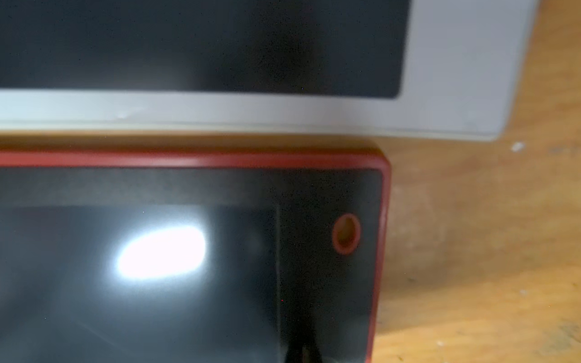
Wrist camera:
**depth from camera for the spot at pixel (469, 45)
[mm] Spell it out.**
Sixty-seven millimetres

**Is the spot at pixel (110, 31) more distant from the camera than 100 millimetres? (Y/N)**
N

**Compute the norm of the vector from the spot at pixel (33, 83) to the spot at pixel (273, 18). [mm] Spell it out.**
Fifty-one millimetres

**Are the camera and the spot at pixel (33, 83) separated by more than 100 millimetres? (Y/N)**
N

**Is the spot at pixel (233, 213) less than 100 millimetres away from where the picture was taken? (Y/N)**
Y

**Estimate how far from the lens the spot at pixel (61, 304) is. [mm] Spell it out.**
Eighty-one millimetres

